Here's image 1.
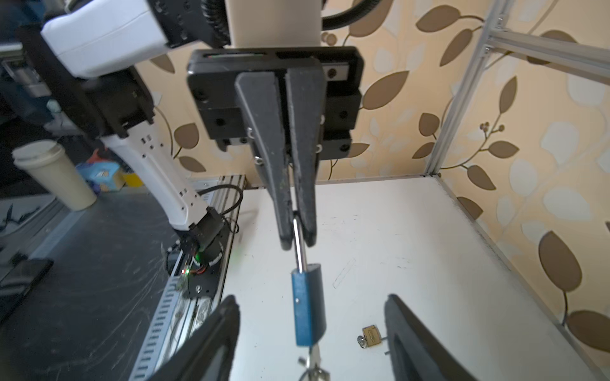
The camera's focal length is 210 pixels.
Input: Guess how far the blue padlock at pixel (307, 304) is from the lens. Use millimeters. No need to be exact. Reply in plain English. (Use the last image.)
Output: The camera is 81 mm from the blue padlock at pixel (307, 304).
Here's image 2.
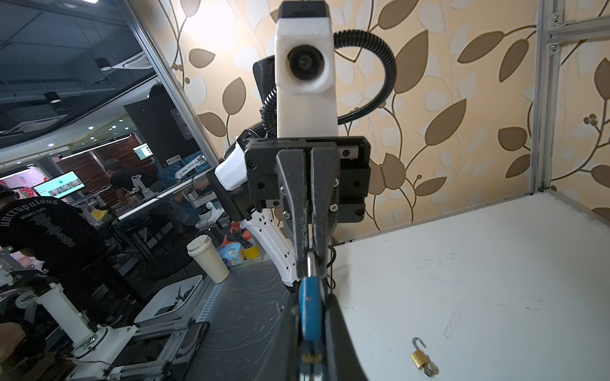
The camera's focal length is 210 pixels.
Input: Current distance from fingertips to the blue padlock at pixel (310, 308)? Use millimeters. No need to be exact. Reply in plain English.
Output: It measures 13 mm.
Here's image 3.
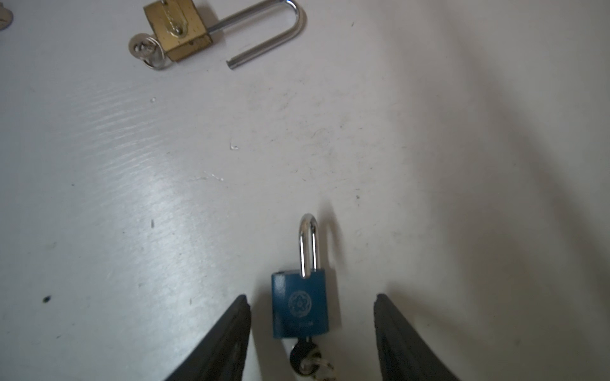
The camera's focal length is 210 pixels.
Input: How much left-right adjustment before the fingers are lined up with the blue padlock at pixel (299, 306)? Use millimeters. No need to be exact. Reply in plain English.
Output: 5 mm to the left.
